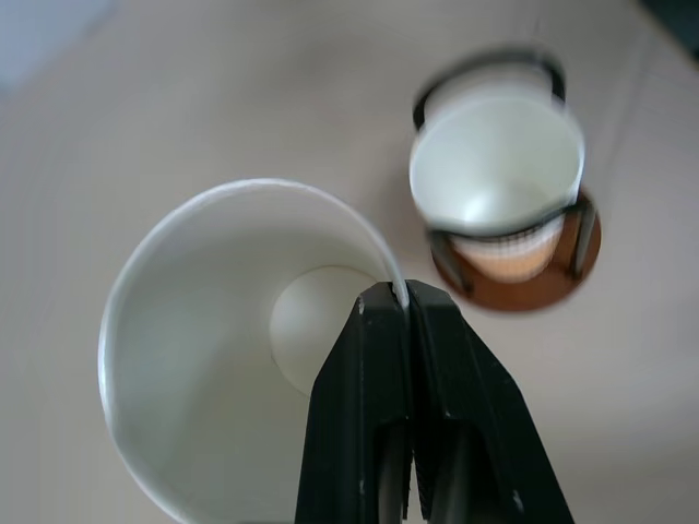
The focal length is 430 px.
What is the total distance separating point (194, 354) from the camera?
0.362ft

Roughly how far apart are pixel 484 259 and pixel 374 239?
155 millimetres

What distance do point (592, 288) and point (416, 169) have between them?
130 millimetres

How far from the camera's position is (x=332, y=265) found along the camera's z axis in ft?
0.49

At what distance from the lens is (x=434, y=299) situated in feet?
0.26

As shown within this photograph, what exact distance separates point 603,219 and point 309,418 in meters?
0.26

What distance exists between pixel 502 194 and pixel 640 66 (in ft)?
0.41

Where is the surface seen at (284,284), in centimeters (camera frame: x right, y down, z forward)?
(-2.3, 0.7, 15.1)

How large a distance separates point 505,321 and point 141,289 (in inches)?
8.98

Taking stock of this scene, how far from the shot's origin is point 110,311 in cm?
8.6

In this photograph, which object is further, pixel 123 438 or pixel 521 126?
pixel 521 126

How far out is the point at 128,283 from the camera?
84 millimetres

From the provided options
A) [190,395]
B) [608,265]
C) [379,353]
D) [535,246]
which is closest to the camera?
[379,353]

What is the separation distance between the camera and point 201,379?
0.367ft

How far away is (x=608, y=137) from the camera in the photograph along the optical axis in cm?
26.8

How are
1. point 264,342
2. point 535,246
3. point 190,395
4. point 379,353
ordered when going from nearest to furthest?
1. point 379,353
2. point 190,395
3. point 264,342
4. point 535,246

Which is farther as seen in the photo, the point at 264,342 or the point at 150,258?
the point at 264,342

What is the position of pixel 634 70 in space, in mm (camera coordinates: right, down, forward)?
(183, -125, 273)

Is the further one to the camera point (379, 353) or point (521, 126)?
point (521, 126)

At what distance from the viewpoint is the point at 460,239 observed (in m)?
0.20

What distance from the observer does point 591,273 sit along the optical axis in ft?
0.83

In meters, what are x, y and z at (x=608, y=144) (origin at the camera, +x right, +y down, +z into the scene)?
(0.162, -0.075, 0.267)

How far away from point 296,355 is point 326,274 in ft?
0.10
